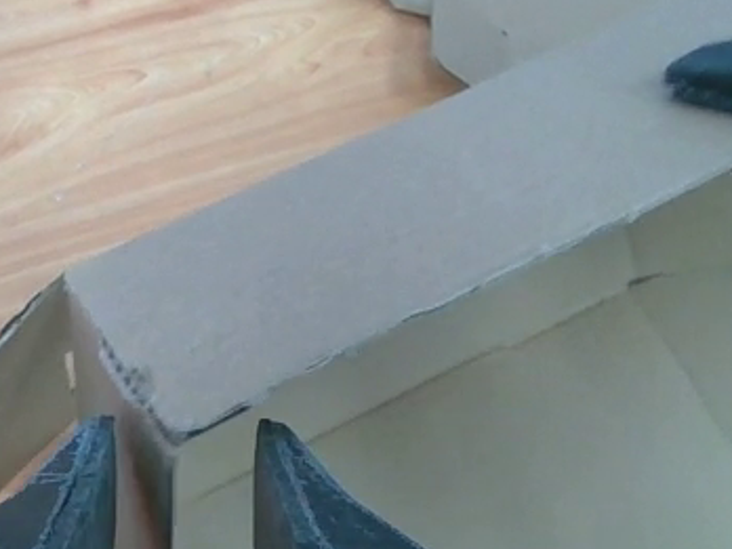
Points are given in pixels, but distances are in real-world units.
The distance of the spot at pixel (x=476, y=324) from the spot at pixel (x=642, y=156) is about 25.5 centimeters.
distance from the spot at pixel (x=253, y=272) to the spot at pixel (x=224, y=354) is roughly 1.9 centimeters
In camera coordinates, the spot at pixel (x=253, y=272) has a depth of 15.5 centimeters.
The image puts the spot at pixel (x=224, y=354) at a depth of 14.2 centimeters.
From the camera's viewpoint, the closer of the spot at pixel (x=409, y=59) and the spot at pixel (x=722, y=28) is the spot at pixel (x=722, y=28).
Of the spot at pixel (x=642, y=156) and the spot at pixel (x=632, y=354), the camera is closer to the spot at pixel (x=642, y=156).
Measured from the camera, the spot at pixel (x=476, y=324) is 42.2 centimeters away.
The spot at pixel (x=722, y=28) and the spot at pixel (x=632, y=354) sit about 26.6 centimeters from each other.
